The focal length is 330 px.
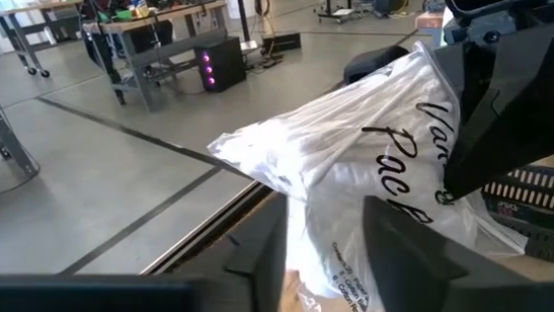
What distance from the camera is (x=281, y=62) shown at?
4497mm

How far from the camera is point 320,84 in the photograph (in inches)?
139.75

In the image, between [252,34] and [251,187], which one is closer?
[251,187]

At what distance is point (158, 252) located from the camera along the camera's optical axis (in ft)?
5.606

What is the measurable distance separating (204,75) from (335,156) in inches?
154.17

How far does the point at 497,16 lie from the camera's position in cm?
15.8

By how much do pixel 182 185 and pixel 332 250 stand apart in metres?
2.240

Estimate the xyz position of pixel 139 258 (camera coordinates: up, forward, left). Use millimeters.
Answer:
(-522, 1698, 696)

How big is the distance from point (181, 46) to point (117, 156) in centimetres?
152.3

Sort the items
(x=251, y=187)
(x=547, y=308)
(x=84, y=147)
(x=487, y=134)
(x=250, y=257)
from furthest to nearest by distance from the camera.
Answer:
(x=84, y=147) > (x=251, y=187) > (x=487, y=134) > (x=250, y=257) > (x=547, y=308)

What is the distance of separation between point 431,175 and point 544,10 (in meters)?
0.105

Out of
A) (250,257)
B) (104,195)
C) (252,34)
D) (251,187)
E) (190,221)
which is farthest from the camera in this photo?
(252,34)

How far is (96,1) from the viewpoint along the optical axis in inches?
135.32

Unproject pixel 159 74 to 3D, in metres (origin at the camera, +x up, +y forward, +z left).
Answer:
(0.924, 3.797, 1.324)

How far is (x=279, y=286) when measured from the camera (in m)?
0.089

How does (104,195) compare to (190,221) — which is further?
(104,195)

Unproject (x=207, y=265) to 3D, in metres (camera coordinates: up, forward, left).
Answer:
(-0.021, 0.063, 0.013)

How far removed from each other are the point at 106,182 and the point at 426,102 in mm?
2656

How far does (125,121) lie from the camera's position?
3.469 m

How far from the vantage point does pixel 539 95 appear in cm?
13.5

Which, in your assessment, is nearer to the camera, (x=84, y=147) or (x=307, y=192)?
(x=307, y=192)

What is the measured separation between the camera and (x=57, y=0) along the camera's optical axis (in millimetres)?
5254

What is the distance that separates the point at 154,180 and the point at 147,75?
6.223 ft
